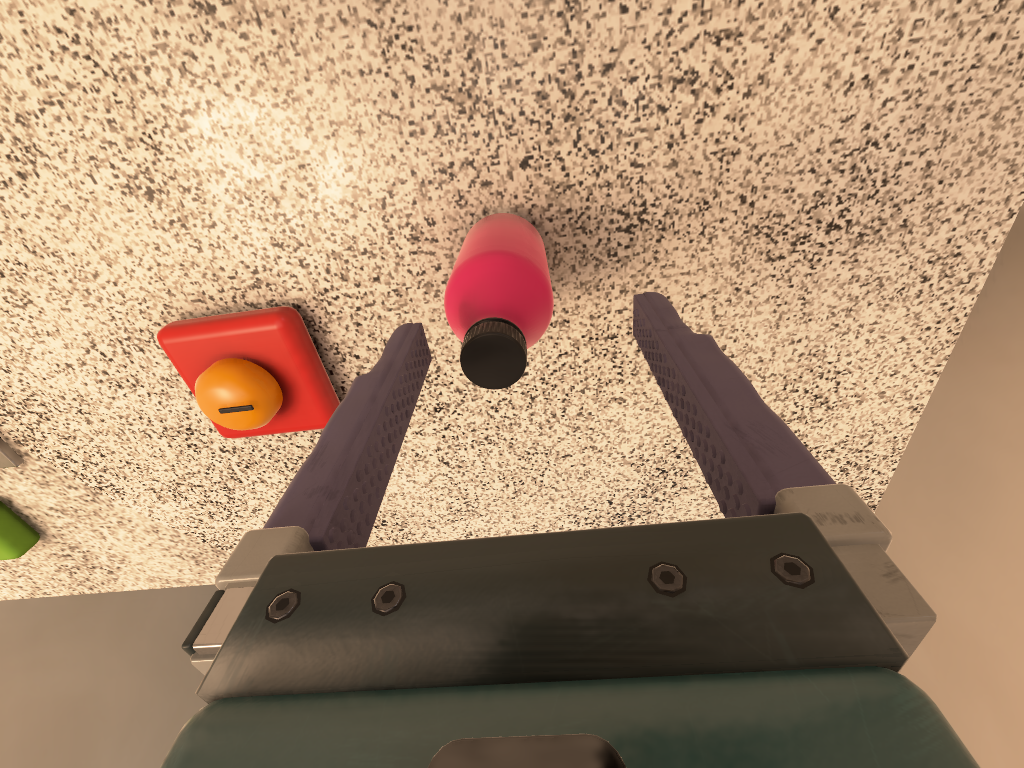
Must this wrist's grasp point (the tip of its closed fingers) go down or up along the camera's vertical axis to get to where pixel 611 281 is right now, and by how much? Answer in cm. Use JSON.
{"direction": "up", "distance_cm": 4.8}

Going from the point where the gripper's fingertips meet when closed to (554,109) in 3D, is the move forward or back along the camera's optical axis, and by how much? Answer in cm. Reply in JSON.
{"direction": "forward", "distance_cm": 6.9}

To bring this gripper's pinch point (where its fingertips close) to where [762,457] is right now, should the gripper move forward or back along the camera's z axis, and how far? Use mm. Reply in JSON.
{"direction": "back", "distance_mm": 85}

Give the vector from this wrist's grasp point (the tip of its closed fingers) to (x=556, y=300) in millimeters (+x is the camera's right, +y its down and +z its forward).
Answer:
(25, -36, 130)

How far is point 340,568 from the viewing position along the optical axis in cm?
6.3

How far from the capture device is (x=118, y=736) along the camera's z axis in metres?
1.009

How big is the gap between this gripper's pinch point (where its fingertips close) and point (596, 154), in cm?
14.4

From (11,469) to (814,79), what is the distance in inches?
27.22

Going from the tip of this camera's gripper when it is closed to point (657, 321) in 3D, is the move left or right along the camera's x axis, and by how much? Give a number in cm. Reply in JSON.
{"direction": "right", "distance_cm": 4.1}

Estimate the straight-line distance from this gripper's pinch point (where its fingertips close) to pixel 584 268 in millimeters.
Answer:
137

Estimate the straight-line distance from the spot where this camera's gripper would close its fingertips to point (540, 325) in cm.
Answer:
3.4

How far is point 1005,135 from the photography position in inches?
9.43

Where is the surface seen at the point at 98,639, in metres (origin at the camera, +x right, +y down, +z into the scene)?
(-0.961, 0.594, 0.990)

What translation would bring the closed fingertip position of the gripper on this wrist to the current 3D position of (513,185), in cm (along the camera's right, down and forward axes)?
(-0.5, -9.8, 9.0)

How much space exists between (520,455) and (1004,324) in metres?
0.465

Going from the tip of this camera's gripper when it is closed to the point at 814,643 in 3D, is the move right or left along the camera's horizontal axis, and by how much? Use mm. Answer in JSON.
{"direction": "right", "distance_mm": 26}

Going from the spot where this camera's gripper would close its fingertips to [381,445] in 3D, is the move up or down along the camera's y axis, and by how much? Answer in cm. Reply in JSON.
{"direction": "down", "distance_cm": 3.8}

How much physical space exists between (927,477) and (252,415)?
2.290 feet

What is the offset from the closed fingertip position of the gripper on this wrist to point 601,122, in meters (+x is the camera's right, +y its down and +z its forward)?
(0.044, -0.125, 0.072)

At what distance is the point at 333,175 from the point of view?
10.05 inches
